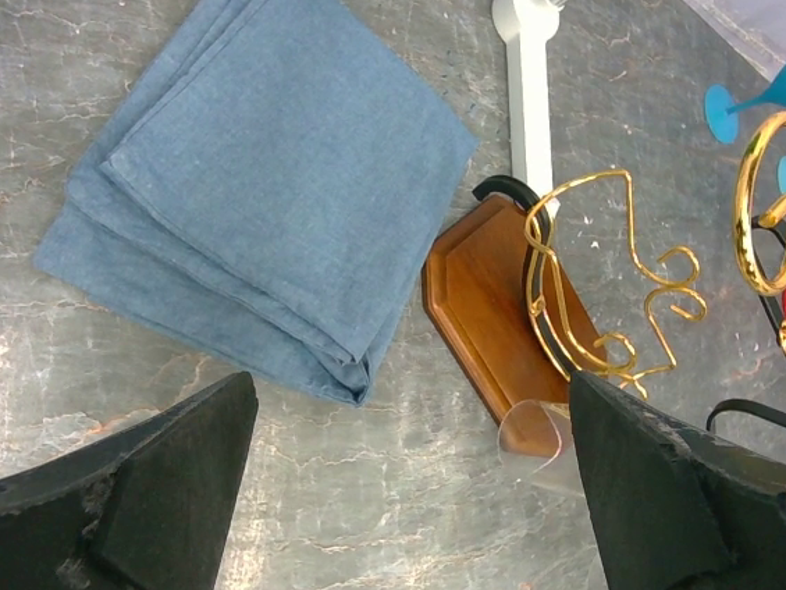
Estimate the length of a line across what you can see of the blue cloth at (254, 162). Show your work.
Actual size ≈ 20.7 cm
Edges: (123, 104), (431, 242)
Size in the image = √((431 - 123)² + (242 - 104)²) = 338 px
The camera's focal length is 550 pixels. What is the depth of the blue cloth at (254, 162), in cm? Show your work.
Distance from the camera = focal length · actual size / size in the image = 550 · 20.7 / 338 = 33.7 cm
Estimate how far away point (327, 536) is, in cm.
35.4
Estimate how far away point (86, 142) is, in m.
0.297
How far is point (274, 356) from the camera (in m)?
0.332
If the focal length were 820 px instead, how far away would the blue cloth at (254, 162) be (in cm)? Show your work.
Distance from the camera = focal length · actual size / size in the image = 820 · 20.7 / 338 = 50.2 cm
